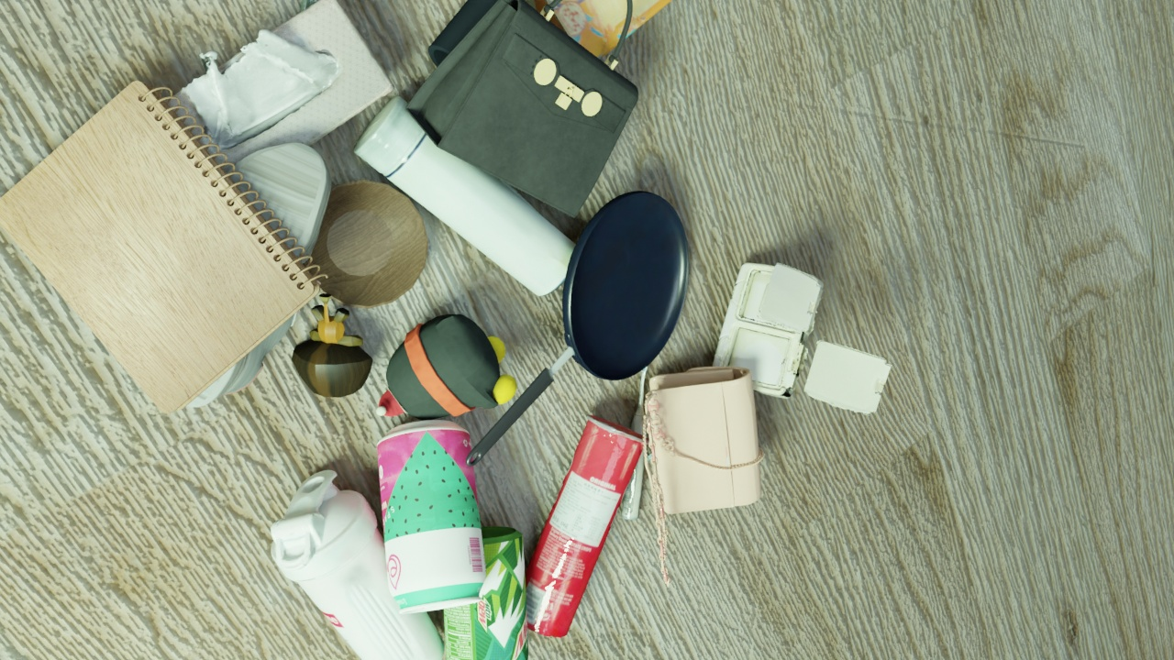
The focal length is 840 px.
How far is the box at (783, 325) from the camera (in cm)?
90.0
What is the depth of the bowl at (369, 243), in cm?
77.9
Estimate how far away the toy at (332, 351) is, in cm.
76.8
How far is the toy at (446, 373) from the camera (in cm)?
80.3
